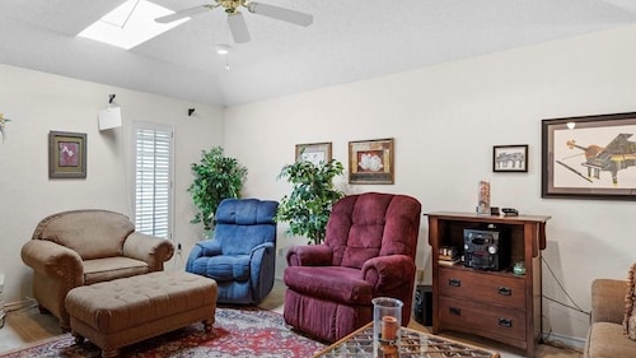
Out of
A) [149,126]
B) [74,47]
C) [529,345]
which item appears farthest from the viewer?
[149,126]

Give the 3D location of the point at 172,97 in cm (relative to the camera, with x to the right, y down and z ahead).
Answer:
(-193, -108, 494)

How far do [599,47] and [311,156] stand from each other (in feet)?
9.41

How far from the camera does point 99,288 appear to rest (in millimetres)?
2877

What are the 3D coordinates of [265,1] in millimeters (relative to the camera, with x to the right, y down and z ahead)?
(-394, -1314, 2789)

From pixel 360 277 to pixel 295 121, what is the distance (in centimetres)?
243

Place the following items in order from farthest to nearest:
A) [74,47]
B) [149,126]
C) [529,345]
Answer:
[149,126]
[74,47]
[529,345]

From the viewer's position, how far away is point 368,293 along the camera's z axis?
2814mm

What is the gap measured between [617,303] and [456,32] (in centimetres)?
221

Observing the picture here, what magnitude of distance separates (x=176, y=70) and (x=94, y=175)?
1516 mm

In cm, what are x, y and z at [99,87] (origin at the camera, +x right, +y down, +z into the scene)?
(-250, -105, 423)

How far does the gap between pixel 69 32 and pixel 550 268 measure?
4.58m

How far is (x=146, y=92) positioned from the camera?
15.3ft

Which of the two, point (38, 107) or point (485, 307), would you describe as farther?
point (38, 107)

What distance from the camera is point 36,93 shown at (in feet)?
12.3

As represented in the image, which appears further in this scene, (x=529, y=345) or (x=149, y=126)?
(x=149, y=126)

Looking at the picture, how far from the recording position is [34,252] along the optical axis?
3.18 meters

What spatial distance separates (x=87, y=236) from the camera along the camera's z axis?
380 centimetres

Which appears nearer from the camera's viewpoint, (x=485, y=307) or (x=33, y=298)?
(x=485, y=307)

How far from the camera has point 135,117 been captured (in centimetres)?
456

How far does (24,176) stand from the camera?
12.1 ft

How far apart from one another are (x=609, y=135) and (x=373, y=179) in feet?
6.58

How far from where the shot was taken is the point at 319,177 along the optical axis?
3987 mm
